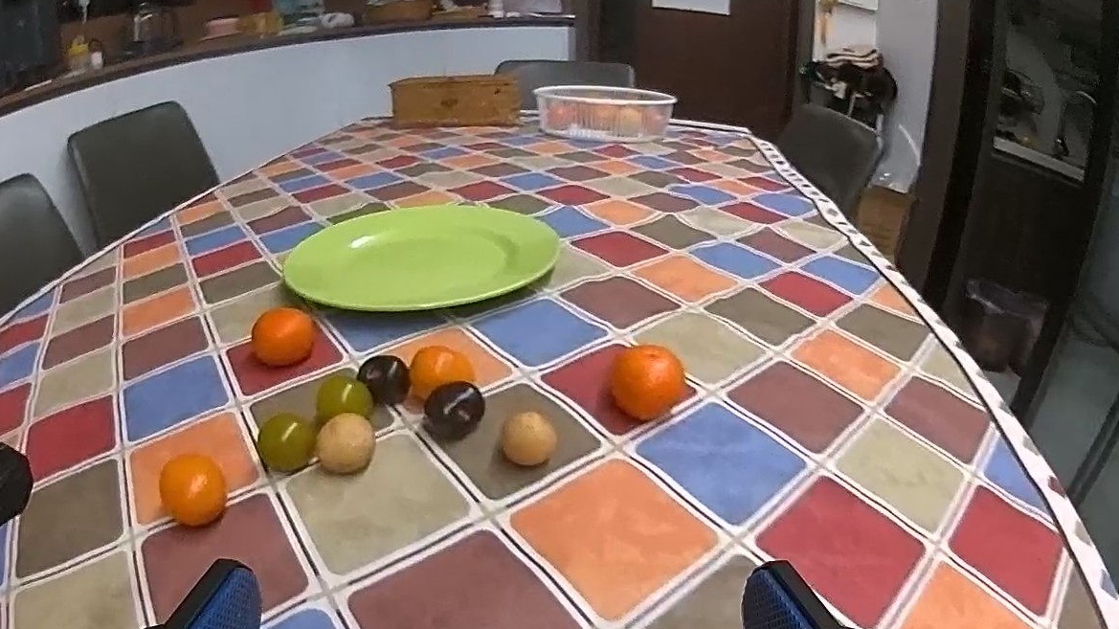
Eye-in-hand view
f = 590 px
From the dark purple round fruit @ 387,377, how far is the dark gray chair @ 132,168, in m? approximately 1.147 meters
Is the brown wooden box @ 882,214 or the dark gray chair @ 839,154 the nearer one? the dark gray chair
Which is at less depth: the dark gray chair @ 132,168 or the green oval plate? the green oval plate
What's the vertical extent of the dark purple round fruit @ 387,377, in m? approximately 0.024 meters
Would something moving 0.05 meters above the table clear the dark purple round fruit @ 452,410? yes
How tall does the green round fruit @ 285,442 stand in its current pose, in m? approximately 0.024 meters
